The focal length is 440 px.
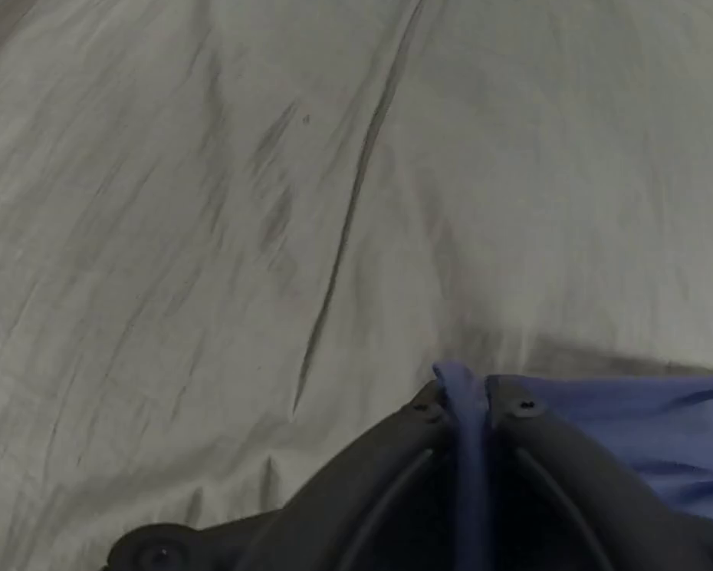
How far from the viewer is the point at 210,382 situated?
0.175m

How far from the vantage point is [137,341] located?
0.182 metres

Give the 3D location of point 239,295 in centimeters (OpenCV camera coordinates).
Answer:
(-5.0, 0.5, 18.5)

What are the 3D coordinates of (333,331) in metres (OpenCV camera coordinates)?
(-0.010, 0.019, 0.178)

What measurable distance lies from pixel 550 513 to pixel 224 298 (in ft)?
0.492

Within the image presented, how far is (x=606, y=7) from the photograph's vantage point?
0.757ft

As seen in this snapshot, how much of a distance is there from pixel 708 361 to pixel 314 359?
0.580ft

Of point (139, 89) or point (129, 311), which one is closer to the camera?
point (129, 311)

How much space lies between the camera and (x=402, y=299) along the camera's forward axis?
0.180 metres

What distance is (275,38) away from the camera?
0.763ft

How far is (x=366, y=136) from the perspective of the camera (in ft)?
0.673

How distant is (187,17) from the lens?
0.247 m

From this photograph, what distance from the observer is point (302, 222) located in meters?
0.194

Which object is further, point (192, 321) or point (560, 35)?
point (560, 35)

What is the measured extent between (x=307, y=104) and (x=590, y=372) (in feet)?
0.614

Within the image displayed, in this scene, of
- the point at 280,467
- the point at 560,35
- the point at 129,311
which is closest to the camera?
the point at 280,467

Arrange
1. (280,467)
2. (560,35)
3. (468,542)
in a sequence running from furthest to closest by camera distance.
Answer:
1. (560,35)
2. (280,467)
3. (468,542)

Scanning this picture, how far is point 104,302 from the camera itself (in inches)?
7.45

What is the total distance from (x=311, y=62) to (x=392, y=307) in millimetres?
145

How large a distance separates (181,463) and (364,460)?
4.61 inches

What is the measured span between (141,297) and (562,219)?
197mm

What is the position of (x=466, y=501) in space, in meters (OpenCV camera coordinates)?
(0.024, 0.054, 0.098)

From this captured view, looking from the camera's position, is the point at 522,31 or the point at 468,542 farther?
the point at 522,31
